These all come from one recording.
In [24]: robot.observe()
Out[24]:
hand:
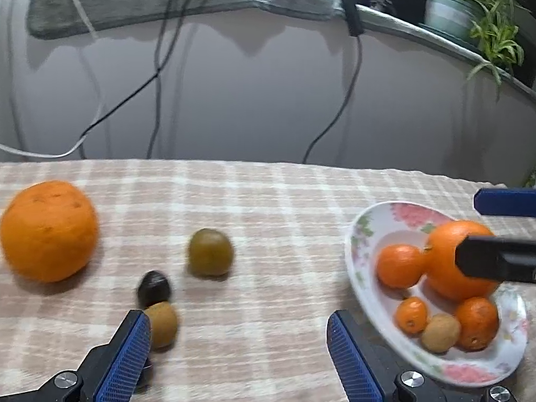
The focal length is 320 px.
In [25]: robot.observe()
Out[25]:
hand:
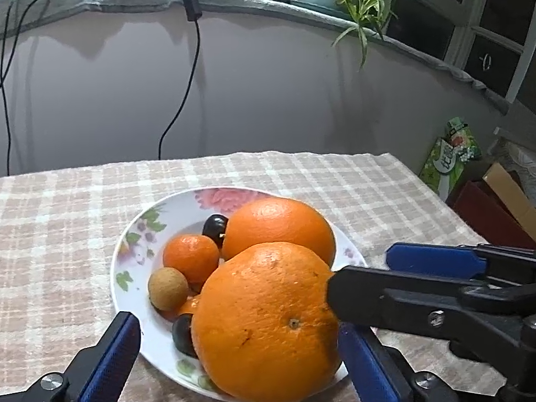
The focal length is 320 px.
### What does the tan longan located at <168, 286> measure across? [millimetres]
25

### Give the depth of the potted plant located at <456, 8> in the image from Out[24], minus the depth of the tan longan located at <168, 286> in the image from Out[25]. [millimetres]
213

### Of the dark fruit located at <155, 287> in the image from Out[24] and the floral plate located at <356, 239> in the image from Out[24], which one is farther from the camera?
floral plate

